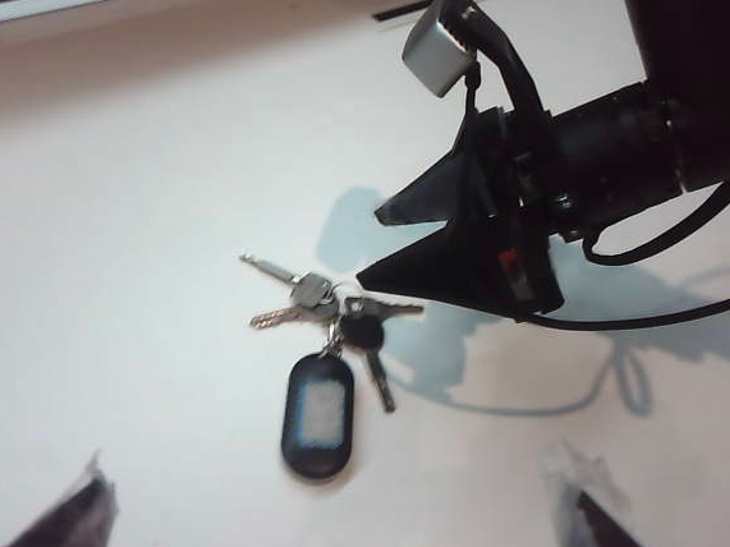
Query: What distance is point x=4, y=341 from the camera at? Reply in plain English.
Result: 31.7 cm, roughly.
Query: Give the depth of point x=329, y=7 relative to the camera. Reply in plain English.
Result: The depth is 58.6 cm.
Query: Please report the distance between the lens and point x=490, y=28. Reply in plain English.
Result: Maybe 23.5 cm.
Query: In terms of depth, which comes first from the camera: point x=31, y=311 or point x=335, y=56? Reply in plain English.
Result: Looks like point x=31, y=311.
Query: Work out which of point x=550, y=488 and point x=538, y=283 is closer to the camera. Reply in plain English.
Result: Point x=538, y=283 is closest.
